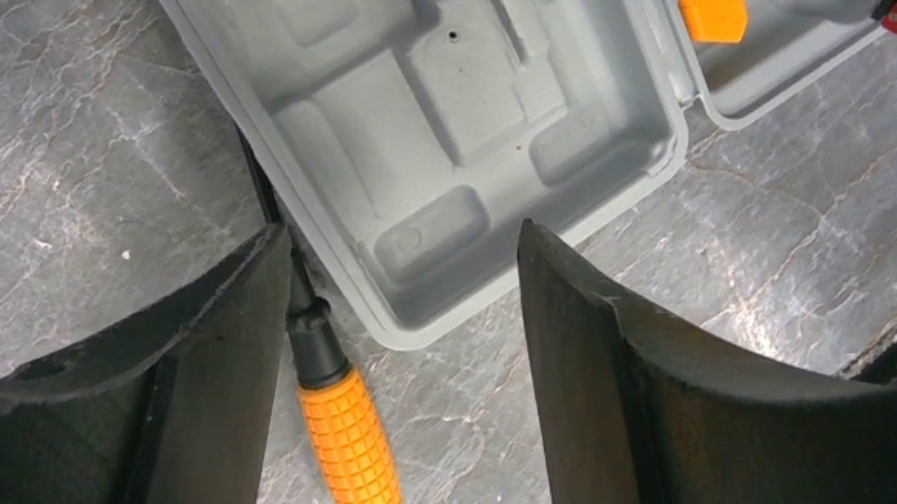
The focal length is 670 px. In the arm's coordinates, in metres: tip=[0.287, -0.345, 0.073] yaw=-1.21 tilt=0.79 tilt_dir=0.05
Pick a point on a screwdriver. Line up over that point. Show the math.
Screwdriver: pixel (346, 432)
Spot straight below the gripper: (351, 195)
Offset right in the picture ≈ -0.005 m
Offset up in the picture ≈ -0.070 m
Picture right, in the arm's axes = (cos(yaw), sin(yaw)) = (cos(-1.21), sin(-1.21)) = (0.353, -0.936)
Picture up, in the arm's axes = (-sin(yaw), cos(yaw)) = (0.936, 0.353)
Move = offset right * picture right + offset up * picture up = -0.005 * (0.353, -0.936) + (-0.070) * (0.936, 0.353) = (-0.067, -0.020) m
Target = tip + move = (0.287, -0.345) + (-0.067, -0.020) = (0.220, -0.365) m
Distance to move = sqrt((-0.067)^2 + (-0.020)^2) = 0.070 m
Lined up already (within 0.02 m)? 0.070 >= 0.02, so no
